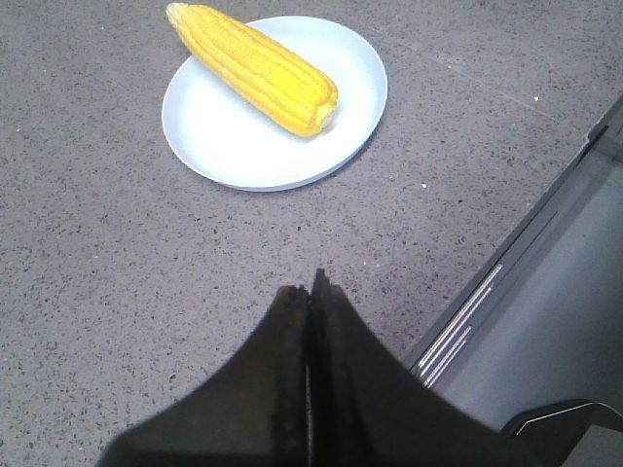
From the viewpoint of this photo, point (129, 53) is 46.6 centimeters away.
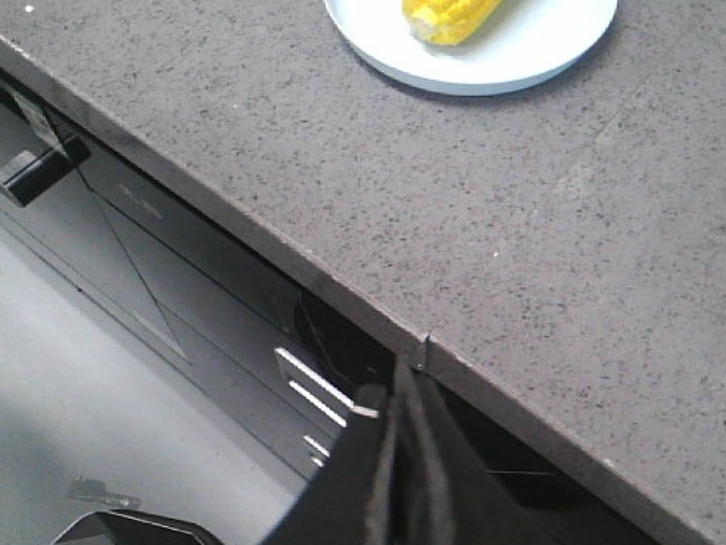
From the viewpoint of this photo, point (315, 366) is 54.8 centimeters away.
